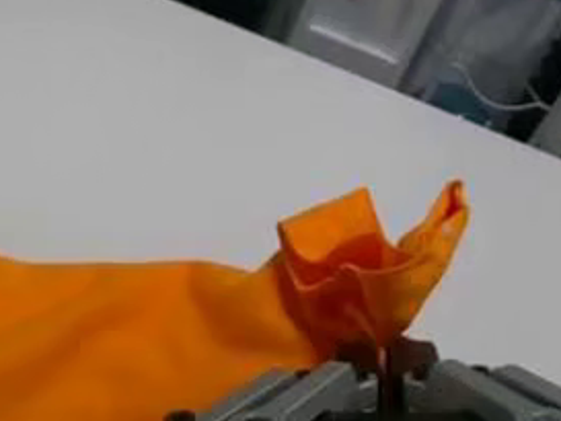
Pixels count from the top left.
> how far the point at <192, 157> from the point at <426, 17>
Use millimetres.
1288
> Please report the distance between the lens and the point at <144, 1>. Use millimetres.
592
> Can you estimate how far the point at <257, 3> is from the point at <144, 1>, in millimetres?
1113
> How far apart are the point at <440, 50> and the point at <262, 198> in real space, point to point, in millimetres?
1541
